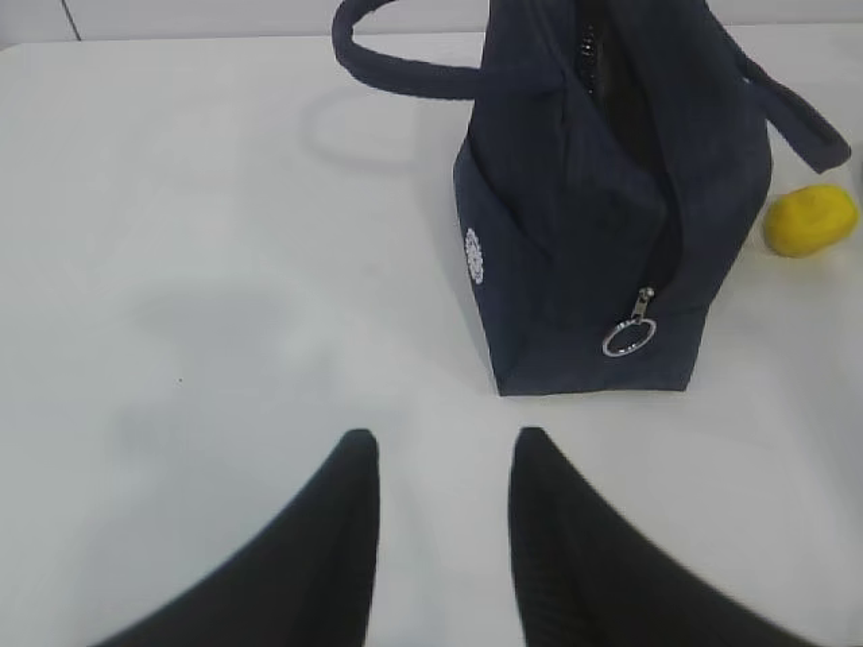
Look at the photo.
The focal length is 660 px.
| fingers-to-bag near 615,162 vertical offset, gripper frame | 2.2 cm up |
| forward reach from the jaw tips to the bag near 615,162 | 21.5 cm |
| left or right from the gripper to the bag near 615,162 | Right |
